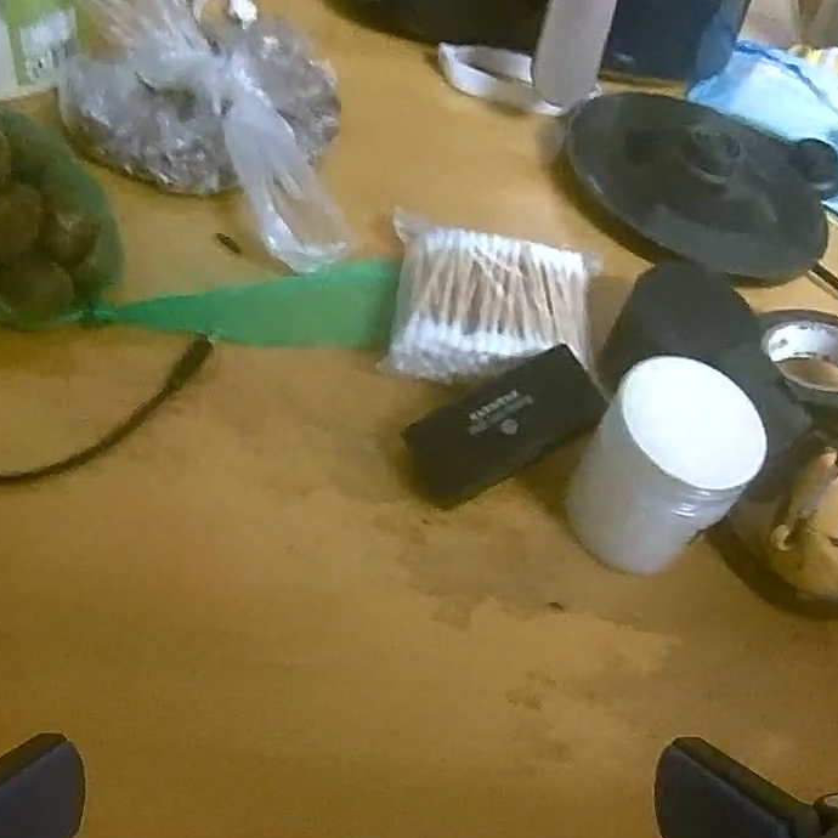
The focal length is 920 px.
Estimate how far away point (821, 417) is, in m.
0.31
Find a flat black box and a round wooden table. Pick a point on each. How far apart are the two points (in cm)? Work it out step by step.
Flat black box: at (502, 440), depth ≈ 28.8 cm
Round wooden table: at (258, 578), depth ≈ 28.0 cm
Offset across the image ≈ 8.8 cm
Depth offset = 28.8 − 28.0 = 0.8 cm
Total distance = √(offset across the image² + depth offset²) = √(8.8² + 0.8²) = 8.8 cm
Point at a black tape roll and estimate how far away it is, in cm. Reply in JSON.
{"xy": [830, 361], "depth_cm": 34.6}
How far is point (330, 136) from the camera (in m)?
0.39
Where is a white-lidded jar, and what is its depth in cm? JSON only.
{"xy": [666, 463], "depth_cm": 25.1}
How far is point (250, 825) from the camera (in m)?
0.24
